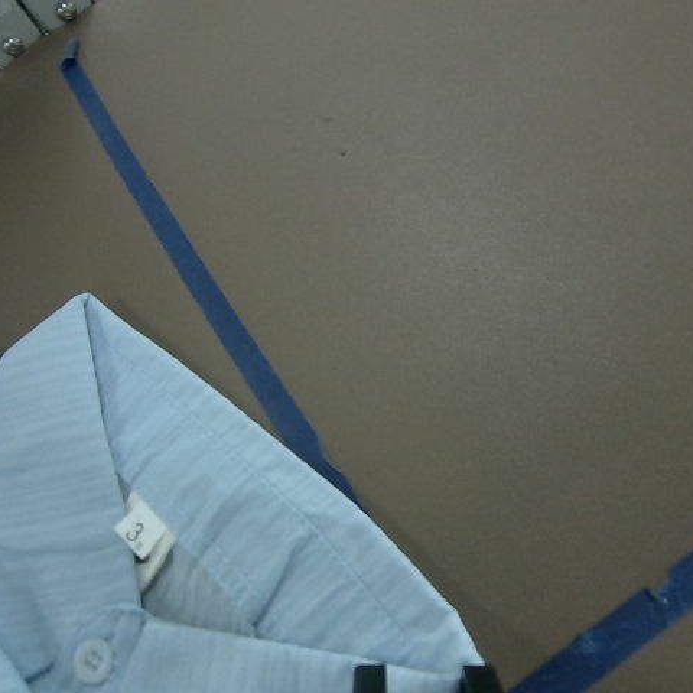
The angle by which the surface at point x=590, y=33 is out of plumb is 90 degrees.
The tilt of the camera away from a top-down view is 32 degrees.
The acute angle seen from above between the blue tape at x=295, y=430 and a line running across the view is 60 degrees.
